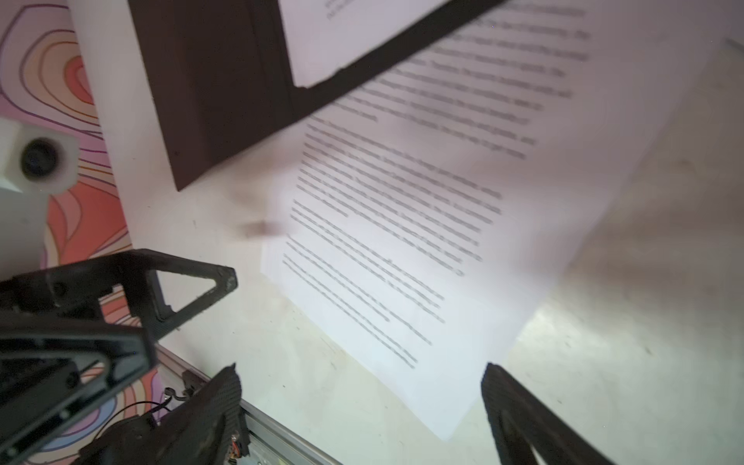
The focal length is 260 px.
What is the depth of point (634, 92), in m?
0.098
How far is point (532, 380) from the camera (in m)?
0.139
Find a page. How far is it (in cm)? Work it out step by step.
Position in the image: (450, 179)
Opposite edges: (374, 79), (591, 227)
Size in the image = sqrt((591 - 374)**2 + (227 - 79)**2) = 263 px
Actual size ~ 13.3 cm
Depth = focal length * actual size / size in the image = 260 * 13.3 / 263 = 13.1 cm
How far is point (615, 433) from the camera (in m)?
0.122
